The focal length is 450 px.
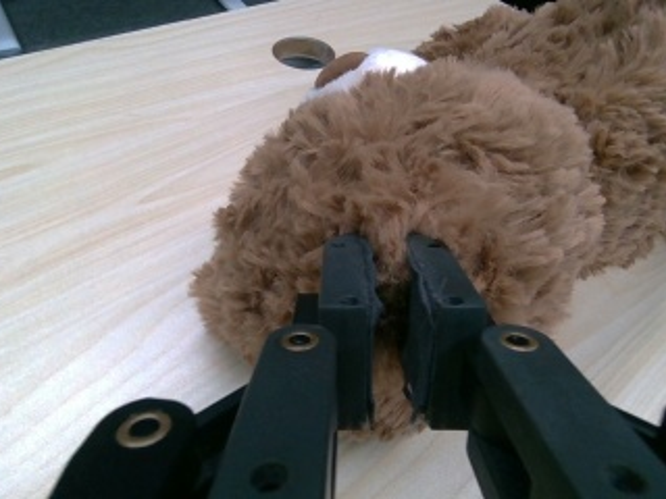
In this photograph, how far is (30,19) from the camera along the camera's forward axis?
153.0 cm

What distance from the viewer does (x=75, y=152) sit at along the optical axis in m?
0.262

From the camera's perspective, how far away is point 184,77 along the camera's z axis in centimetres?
32.0

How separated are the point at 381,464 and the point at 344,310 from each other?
0.122 m

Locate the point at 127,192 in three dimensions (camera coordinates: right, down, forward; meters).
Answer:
(-0.111, -0.031, 0.248)

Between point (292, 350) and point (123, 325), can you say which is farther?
point (123, 325)

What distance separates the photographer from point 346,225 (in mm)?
111

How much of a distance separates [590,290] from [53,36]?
5.855 ft

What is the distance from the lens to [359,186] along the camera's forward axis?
112 millimetres

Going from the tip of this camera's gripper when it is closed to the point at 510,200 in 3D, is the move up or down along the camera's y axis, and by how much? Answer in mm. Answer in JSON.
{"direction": "up", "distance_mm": 19}

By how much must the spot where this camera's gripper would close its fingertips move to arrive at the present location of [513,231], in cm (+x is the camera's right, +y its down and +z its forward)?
(3.1, -1.2, -0.6)

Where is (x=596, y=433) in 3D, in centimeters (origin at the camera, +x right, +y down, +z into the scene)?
(3.0, 2.1, 5.1)

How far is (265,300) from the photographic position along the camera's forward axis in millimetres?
138

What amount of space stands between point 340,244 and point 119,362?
13.5 cm

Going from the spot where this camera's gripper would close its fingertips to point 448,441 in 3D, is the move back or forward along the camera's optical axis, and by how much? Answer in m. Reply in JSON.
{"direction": "forward", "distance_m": 0.069}

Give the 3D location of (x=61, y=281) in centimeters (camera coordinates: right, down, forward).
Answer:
(-12.5, 1.5, 20.9)

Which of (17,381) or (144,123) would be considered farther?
(144,123)

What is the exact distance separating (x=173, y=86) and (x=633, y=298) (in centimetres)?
31.4

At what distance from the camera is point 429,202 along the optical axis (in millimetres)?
107

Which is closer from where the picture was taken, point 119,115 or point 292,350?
point 292,350

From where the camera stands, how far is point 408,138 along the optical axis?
115 mm

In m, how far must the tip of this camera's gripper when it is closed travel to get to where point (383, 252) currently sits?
0.015

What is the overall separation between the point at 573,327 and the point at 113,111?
0.976 feet

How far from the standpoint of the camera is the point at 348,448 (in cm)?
17.6

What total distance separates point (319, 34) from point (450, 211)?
324 millimetres

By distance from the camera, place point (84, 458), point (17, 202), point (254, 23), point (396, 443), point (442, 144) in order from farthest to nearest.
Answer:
1. point (254, 23)
2. point (17, 202)
3. point (396, 443)
4. point (442, 144)
5. point (84, 458)

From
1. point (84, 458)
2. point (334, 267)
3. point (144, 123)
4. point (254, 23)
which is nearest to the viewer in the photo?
point (84, 458)
